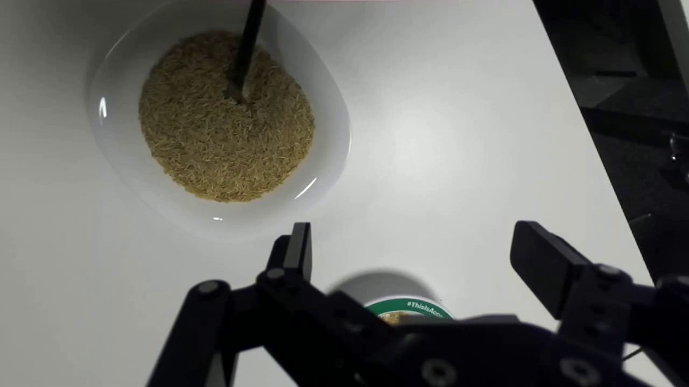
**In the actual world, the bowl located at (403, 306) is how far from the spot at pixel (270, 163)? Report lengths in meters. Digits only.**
0.210

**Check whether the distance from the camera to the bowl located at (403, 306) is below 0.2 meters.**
no

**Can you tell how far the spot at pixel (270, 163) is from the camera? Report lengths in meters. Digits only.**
0.365

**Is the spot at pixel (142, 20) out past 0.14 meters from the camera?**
yes

